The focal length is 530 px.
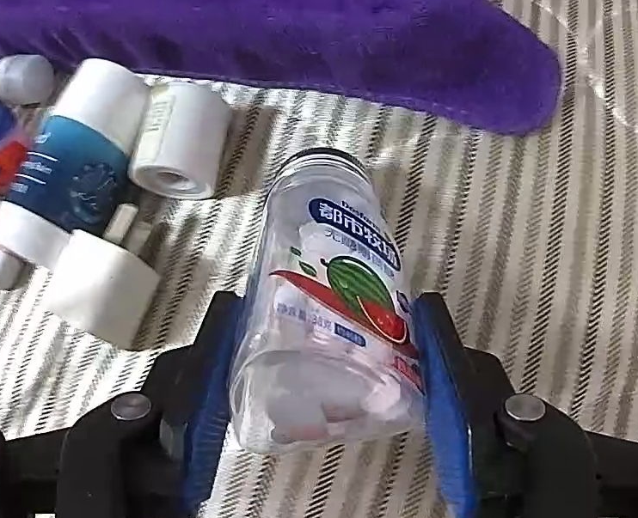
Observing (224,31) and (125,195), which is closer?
(224,31)

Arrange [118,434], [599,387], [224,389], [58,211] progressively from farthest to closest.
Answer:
1. [58,211]
2. [599,387]
3. [224,389]
4. [118,434]

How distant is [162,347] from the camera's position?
0.164 meters

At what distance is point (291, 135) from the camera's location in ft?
0.595

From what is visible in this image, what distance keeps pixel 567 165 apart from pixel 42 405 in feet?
0.646

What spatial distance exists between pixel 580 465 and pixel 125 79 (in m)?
0.174

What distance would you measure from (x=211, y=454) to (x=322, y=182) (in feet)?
0.235

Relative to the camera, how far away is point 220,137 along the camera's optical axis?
17.2 centimetres

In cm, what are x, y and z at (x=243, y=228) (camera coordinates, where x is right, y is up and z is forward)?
(-2.5, 1.0, 17.3)

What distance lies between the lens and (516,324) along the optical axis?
0.483ft

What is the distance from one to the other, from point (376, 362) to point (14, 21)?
0.670 feet

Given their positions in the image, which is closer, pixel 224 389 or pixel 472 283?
pixel 224 389

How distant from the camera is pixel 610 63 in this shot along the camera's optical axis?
16.8cm

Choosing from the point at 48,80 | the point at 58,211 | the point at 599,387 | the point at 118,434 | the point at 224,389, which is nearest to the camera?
the point at 118,434

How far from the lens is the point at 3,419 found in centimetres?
16.4

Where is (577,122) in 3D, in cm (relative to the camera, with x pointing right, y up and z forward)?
(9.0, 4.5, 16.3)

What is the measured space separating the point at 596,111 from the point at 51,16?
0.700ft

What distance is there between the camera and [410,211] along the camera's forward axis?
6.49 inches

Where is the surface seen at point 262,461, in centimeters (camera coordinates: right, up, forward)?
(-1.6, -6.0, 14.7)

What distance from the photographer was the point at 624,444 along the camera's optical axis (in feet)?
0.241

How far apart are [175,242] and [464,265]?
0.312 feet

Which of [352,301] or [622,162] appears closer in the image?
[352,301]

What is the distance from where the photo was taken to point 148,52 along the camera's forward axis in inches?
7.04
